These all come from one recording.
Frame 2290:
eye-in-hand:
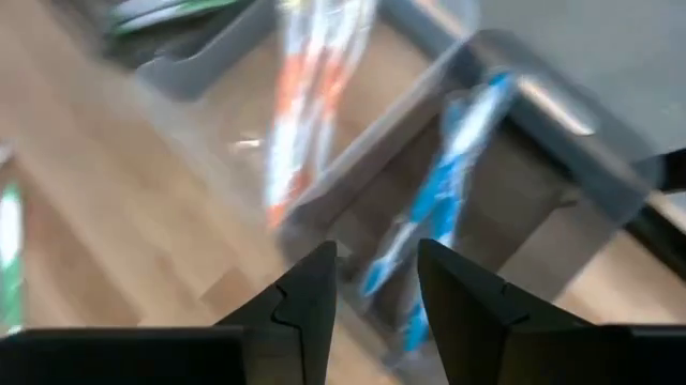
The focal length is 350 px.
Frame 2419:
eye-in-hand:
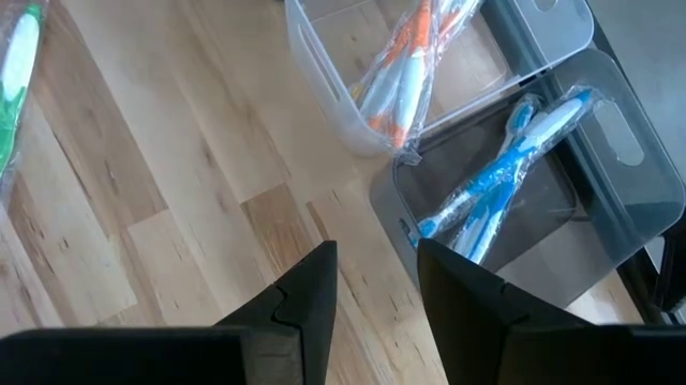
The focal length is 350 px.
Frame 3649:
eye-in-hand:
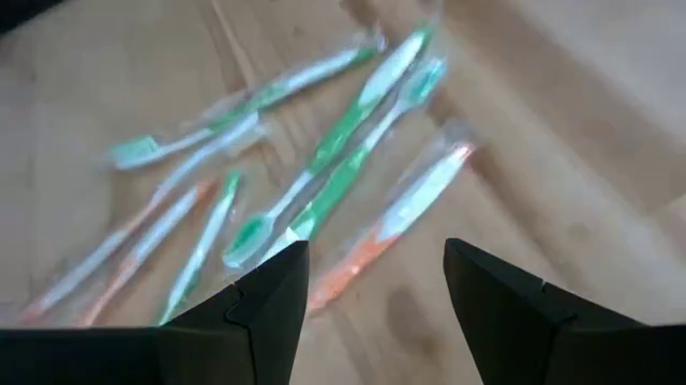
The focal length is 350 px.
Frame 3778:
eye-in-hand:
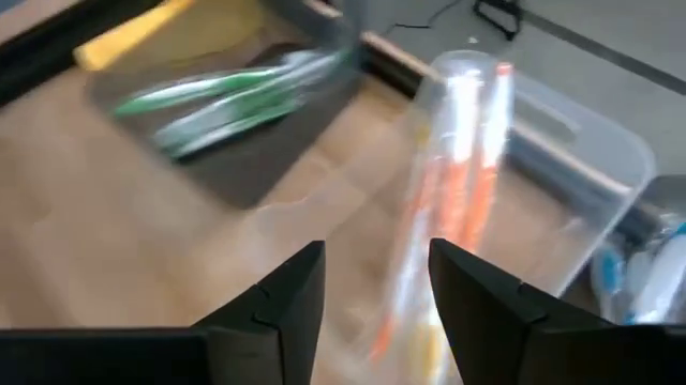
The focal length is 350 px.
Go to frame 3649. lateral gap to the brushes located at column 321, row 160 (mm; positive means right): -27
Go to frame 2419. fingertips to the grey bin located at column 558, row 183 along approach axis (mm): 202
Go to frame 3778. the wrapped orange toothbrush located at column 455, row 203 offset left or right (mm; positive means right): +44
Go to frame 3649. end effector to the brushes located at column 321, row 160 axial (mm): 99
